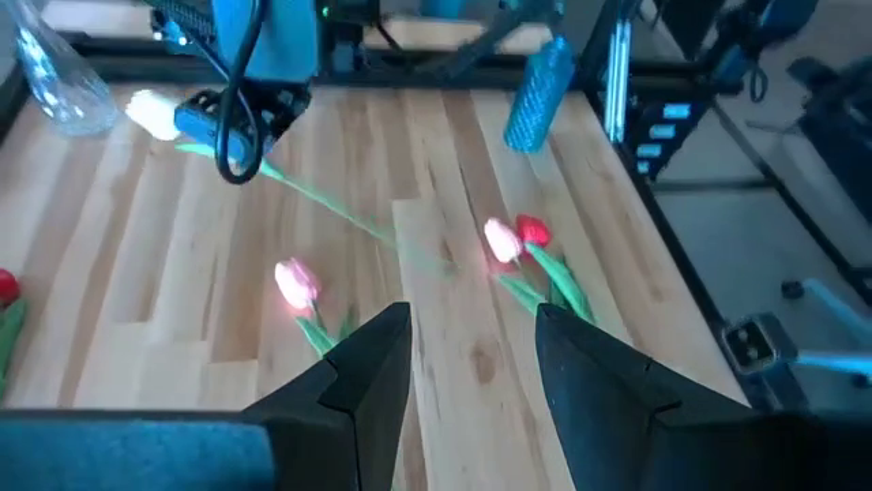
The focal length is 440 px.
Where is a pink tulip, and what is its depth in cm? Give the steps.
Position in the image: (507, 246)
Endpoints: (486, 221), (516, 258)
Apparent span = sqrt((516 - 486)^2 + (258 - 221)^2) = 48 px
True span ≈ 4.9 cm
Depth = focal length * true span / apparent span = 440 * 4.9 / 48 = 44.9 cm
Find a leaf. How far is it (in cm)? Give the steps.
Position in the image: (555, 268)
Endpoints: (537, 245), (594, 321)
Apparent span = sqrt((594 - 537)^2 + (321 - 245)^2) = 95 px
True span ≈ 9.4 cm
Depth = focal length * true span / apparent span = 440 * 9.4 / 95 = 43.5 cm
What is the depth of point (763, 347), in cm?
40.1
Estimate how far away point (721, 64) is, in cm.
69.0
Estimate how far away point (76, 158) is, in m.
0.468
